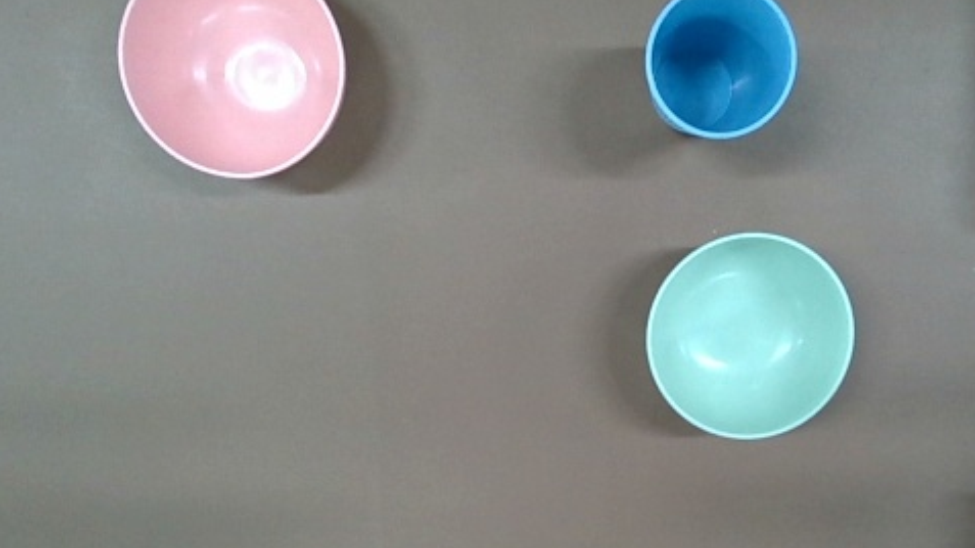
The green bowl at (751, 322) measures 136 millimeters across.
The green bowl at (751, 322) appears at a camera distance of 562 millimeters.
